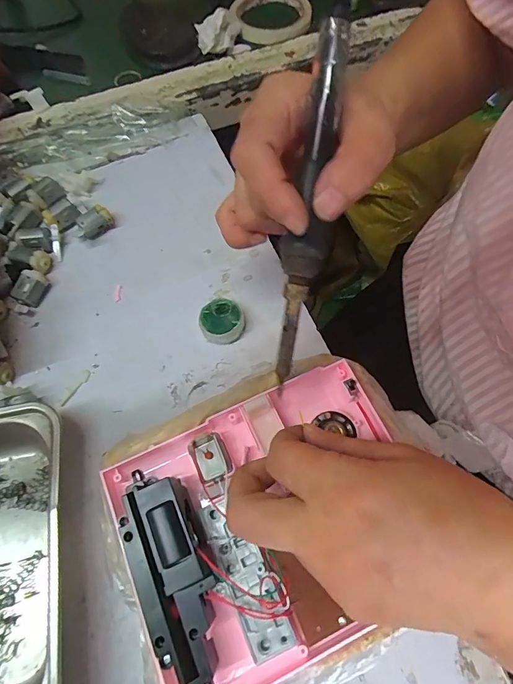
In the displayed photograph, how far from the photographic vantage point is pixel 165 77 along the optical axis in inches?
16.08

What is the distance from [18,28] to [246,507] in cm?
58.2

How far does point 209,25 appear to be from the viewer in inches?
16.78

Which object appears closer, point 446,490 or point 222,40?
point 446,490

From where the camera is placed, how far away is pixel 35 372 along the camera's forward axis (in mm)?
297

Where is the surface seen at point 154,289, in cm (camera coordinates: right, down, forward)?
(-8.4, -4.3, 32.5)

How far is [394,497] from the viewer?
15.6 centimetres

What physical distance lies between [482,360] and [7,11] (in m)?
0.633

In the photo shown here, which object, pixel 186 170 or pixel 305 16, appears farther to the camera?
pixel 305 16

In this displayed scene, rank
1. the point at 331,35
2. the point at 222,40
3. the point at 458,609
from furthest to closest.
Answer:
the point at 222,40 > the point at 331,35 > the point at 458,609

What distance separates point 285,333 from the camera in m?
0.208

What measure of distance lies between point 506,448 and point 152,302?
0.283 m

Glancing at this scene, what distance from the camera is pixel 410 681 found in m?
0.220

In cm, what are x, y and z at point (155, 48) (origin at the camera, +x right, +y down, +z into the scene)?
(-10.9, -31.5, 42.3)

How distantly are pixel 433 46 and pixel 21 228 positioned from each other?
34.7cm

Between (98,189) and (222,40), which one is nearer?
(98,189)

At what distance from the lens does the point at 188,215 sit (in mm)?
353

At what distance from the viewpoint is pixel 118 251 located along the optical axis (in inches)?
13.38

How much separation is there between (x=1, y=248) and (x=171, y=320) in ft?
0.518

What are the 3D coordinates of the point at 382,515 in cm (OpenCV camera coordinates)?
(5.0, 6.9, 15.5)

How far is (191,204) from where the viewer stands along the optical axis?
14.21 inches

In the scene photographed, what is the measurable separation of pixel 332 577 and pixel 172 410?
0.158 meters

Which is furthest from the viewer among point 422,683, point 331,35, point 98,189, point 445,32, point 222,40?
point 222,40
